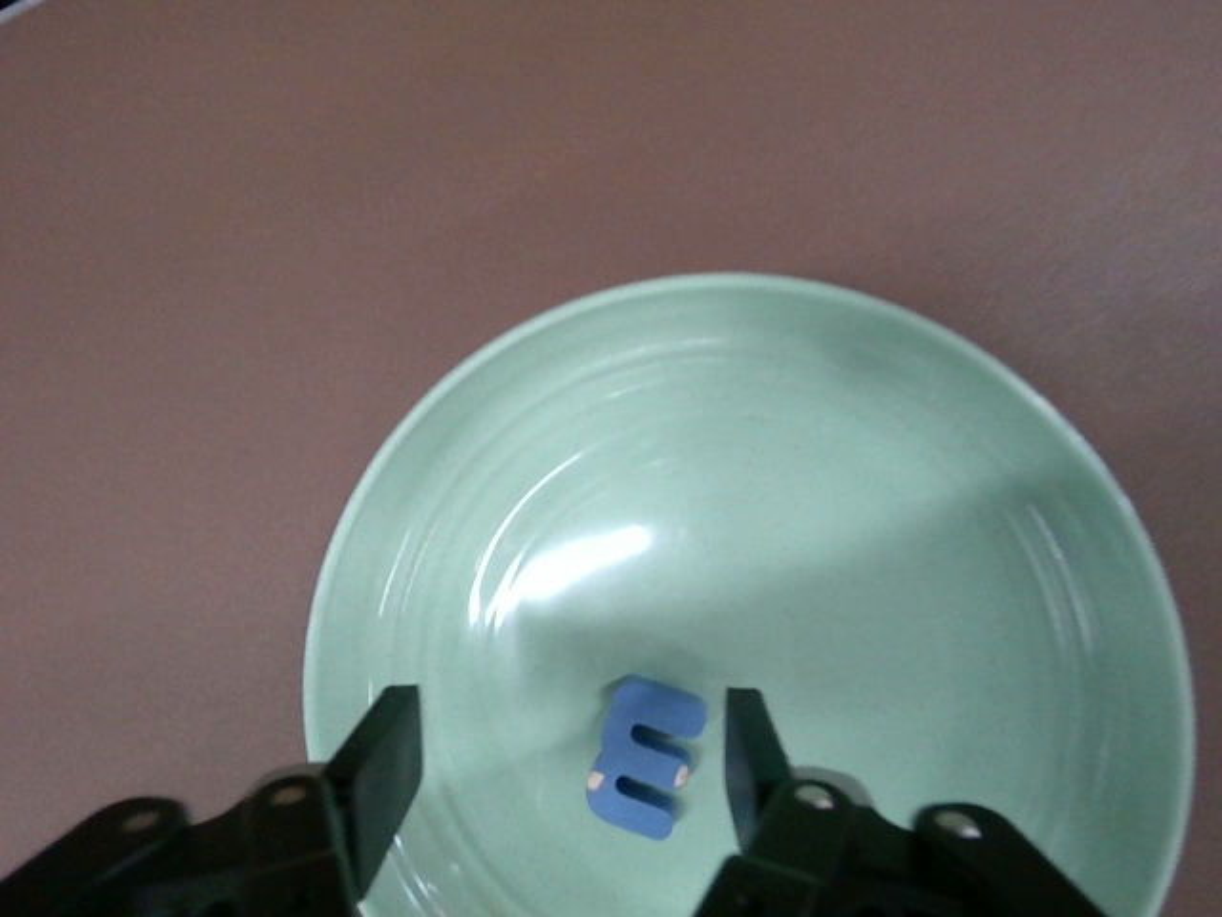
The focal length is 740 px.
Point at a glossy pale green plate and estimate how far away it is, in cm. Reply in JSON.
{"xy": [821, 438], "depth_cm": 18.4}
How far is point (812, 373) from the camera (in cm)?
17.8
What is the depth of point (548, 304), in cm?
20.1
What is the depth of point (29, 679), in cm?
22.3
